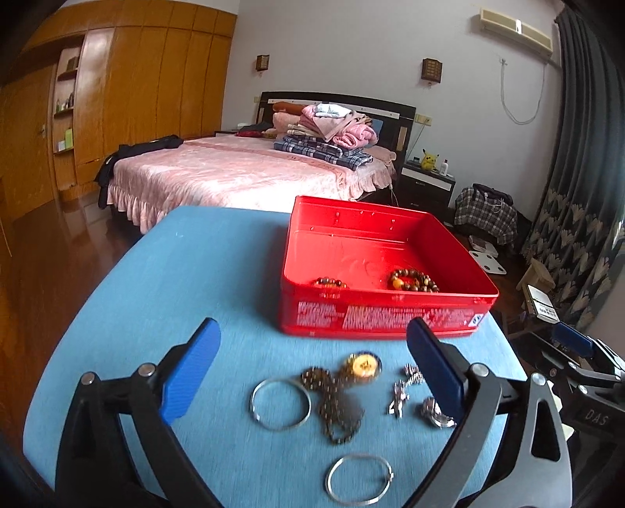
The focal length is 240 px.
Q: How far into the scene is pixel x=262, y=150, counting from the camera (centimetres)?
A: 147.1
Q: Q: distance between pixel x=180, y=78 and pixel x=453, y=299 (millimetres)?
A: 3681
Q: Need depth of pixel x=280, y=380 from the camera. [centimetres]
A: 18.5
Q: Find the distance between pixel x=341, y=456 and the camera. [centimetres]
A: 13.2
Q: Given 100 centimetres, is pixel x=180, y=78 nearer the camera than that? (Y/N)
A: N
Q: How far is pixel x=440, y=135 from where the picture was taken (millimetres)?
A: 1898
